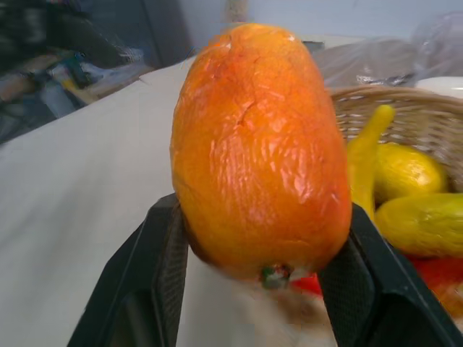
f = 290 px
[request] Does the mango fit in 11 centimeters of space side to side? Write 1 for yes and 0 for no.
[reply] 1
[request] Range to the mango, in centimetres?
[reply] 6.3 centimeters
